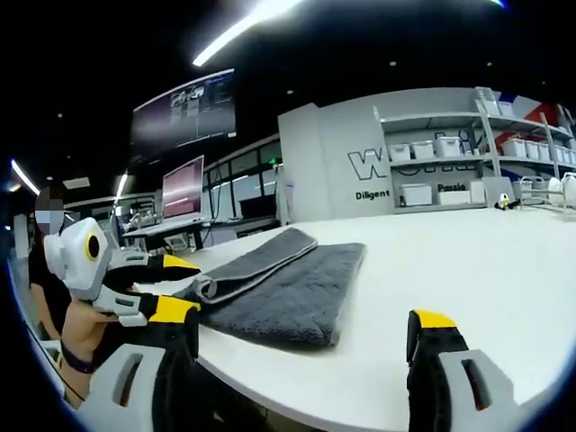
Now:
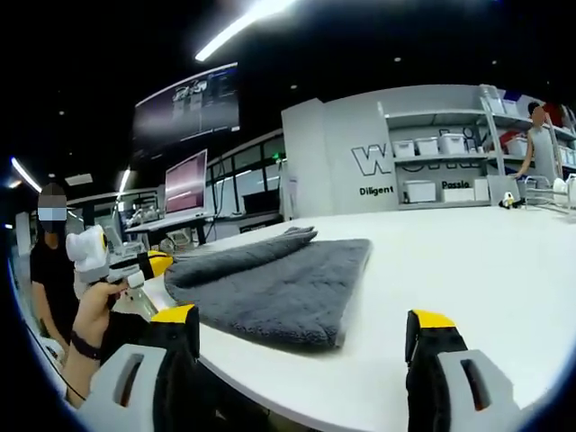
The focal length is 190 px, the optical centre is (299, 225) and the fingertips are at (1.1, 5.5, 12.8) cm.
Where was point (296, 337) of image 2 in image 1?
[293, 335]
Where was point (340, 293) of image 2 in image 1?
[334, 295]
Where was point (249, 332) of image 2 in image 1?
[248, 332]
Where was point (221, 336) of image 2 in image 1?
[220, 336]
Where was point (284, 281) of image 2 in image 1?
[281, 284]
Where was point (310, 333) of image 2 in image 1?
[307, 331]
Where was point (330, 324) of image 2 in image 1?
[326, 323]
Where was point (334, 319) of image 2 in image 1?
[329, 318]
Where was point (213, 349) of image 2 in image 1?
[212, 349]
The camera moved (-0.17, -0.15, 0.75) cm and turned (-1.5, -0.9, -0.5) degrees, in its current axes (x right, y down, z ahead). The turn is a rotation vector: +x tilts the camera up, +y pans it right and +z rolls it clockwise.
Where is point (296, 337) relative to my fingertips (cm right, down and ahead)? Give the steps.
Match in image 1: (293, 335)
Lens distortion: too large to triangulate
Estimated depth ≈ 13.4 cm
Right of the camera ≈ -0.3 cm
Down from the camera ≈ 9.0 cm
Offset = (right, down, depth) - fingertips = (-0.3, 9.0, 13.4) - (1.1, 5.5, 12.8) = (-1.4, 3.5, 0.6) cm
If I closed now, would that point be between the fingertips? no
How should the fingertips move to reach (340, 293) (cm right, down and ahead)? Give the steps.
Match in image 1: (334, 295)
Lens distortion: small
Without the rotation = (334, 295) rotated by (1.5, 0.9, 0.5) degrees = (336, 290)
Shift in x = 336 - 340 = -4 px, too small to triangulate
Estimated depth ≈ 20.0 cm
Right of the camera ≈ 4.6 cm
Down from the camera ≈ 7.6 cm
Offset = (right, down, depth) - fingertips = (4.6, 7.6, 20.0) - (1.1, 5.5, 12.8) = (3.5, 2.1, 7.2) cm
If I closed now, would that point be between the fingertips? no
